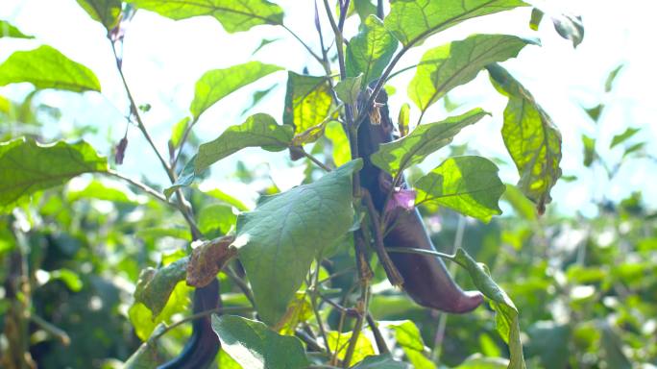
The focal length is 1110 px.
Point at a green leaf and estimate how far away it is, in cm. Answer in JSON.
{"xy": [293, 236], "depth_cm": 80.6}
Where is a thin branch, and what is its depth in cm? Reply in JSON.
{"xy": [140, 186], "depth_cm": 106.9}
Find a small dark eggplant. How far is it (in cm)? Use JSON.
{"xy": [408, 228], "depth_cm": 101.2}
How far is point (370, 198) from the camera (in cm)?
98.7
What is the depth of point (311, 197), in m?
0.84
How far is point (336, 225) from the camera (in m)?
0.82
